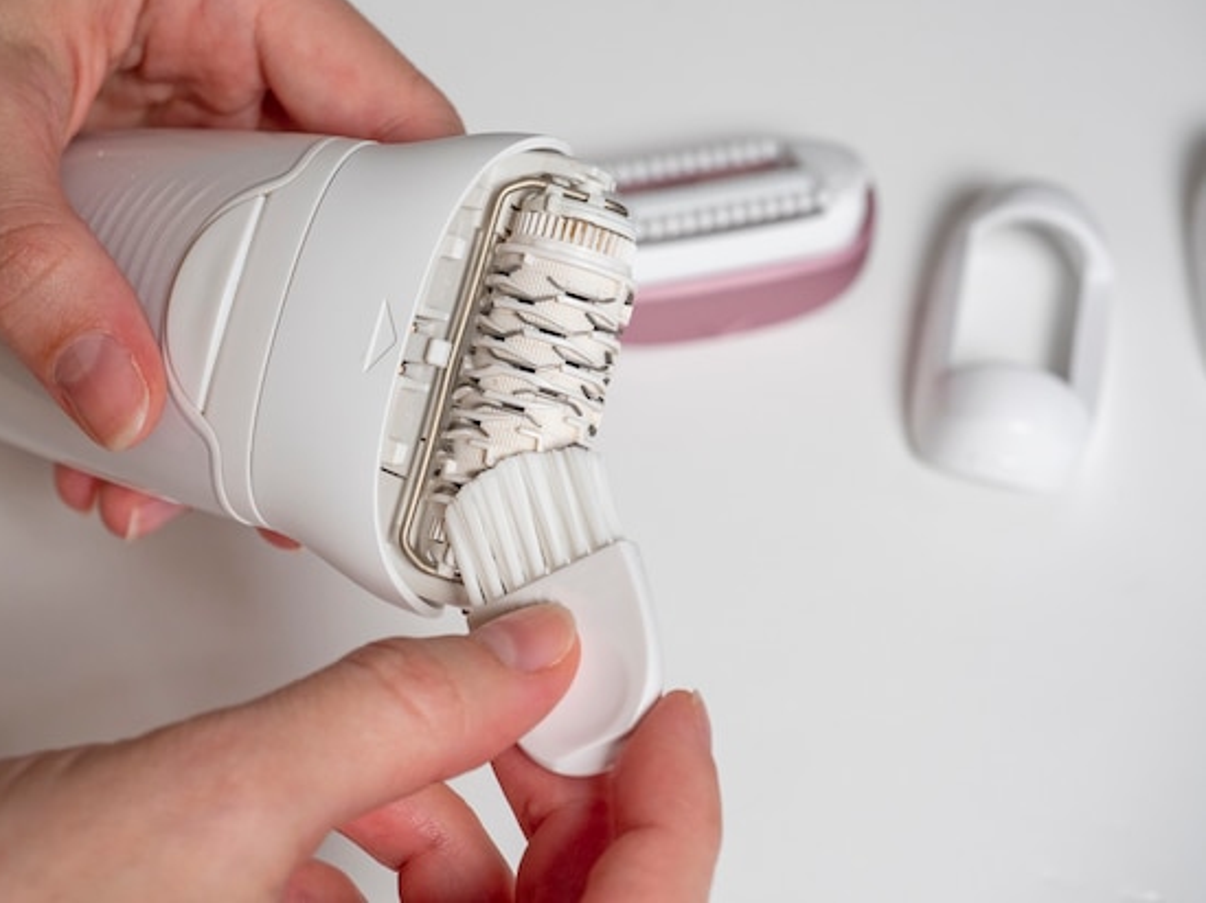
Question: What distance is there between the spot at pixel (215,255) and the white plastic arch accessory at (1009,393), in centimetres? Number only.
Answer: 13.6

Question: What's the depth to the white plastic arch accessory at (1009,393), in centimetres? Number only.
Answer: 36.5

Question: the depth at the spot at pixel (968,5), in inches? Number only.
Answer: 17.2

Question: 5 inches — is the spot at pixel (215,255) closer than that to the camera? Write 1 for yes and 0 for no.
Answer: 0

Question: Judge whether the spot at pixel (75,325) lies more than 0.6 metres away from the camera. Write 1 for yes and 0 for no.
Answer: 0

